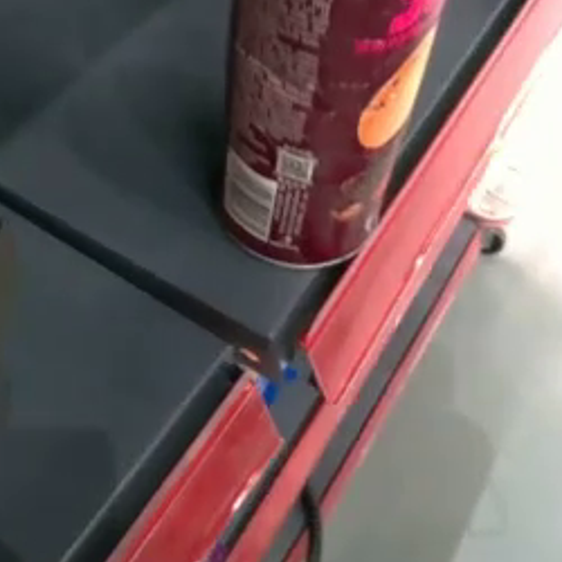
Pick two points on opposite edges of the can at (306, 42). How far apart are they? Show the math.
Real size: about 5.8 cm
Edge pixels: (234, 22), (420, 75)
Size in pixels = sqrt((420 - 234)^2 + (75 - 22)^2) = 193 px
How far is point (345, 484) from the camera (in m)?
1.064
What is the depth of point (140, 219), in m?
0.295
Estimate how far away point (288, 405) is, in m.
0.281
